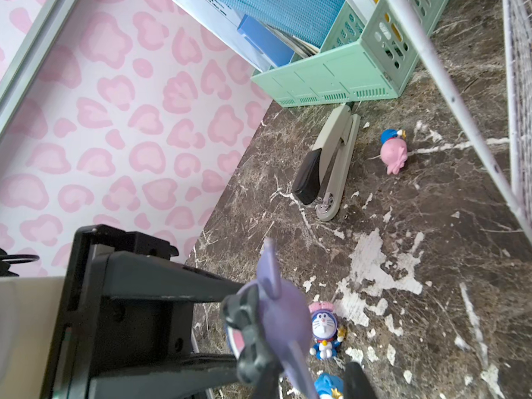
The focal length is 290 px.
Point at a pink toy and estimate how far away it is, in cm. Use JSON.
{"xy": [392, 156], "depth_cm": 31.2}
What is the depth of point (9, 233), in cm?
55.6
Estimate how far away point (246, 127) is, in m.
0.73
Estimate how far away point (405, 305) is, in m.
0.26
